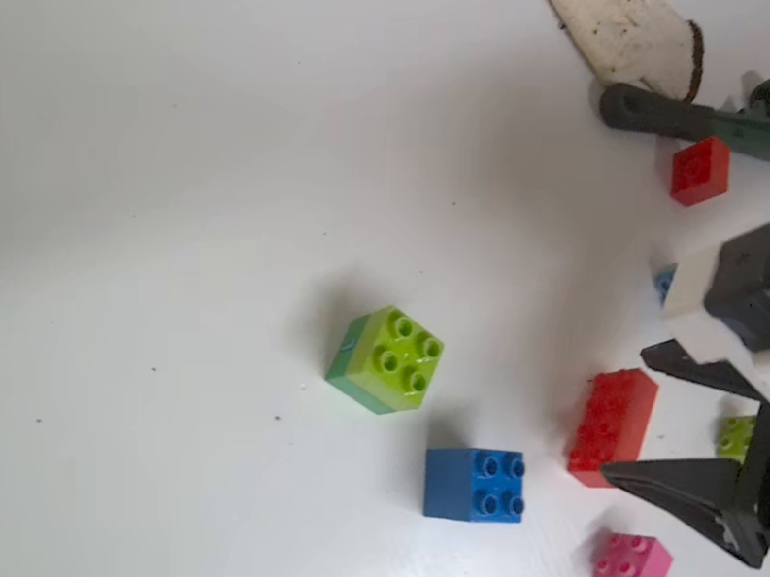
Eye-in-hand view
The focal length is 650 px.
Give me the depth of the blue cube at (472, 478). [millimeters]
The blue cube at (472, 478) sits about 295 mm away.
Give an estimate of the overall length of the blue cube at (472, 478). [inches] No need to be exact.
It's about 2 in long.
